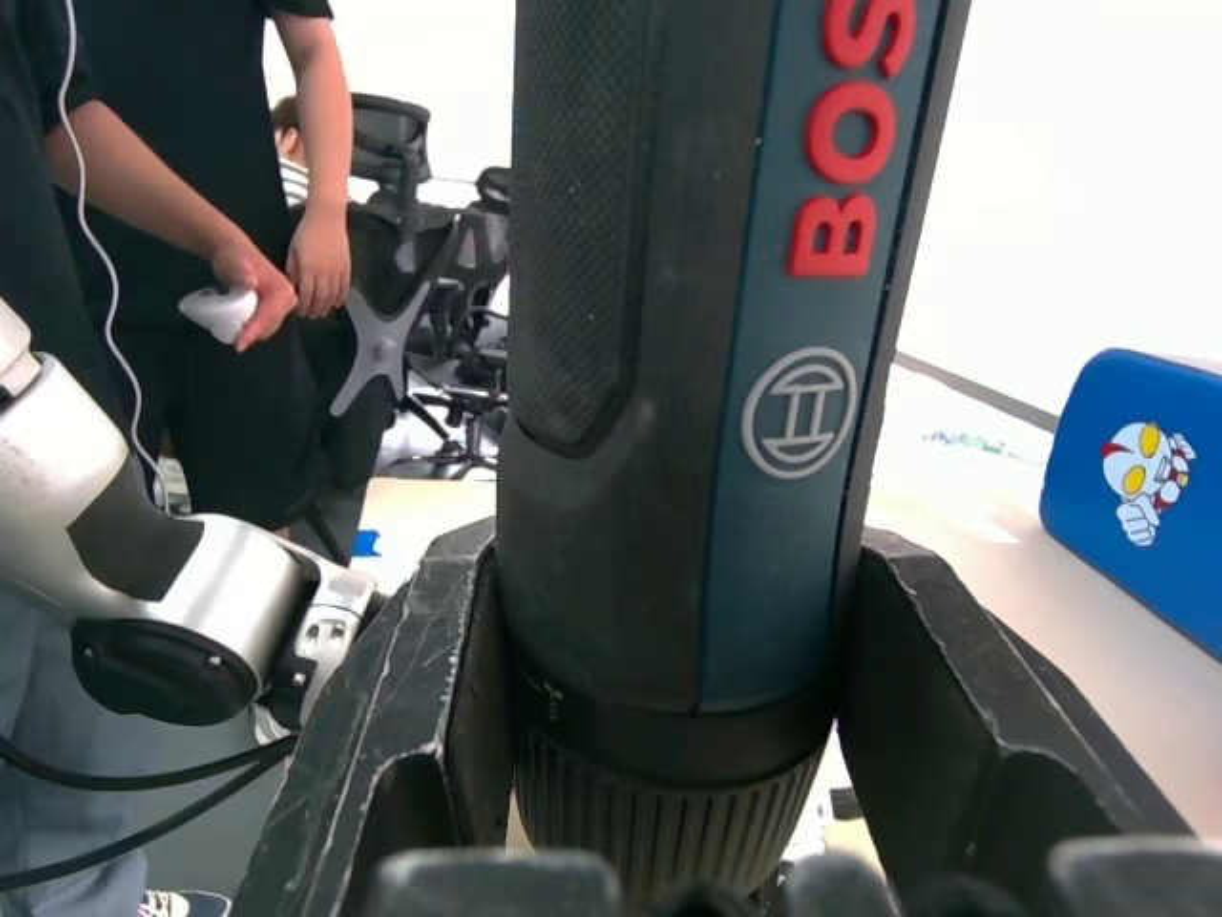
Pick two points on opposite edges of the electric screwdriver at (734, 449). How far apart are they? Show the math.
Actual span ≈ 3.3 cm
Endpoints: (504, 440), (872, 455)
Span in pixels = √((872 − 504)² + (455 − 440)²) = 368 px
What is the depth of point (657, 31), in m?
0.052
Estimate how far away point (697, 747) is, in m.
0.071
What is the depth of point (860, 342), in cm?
6.1
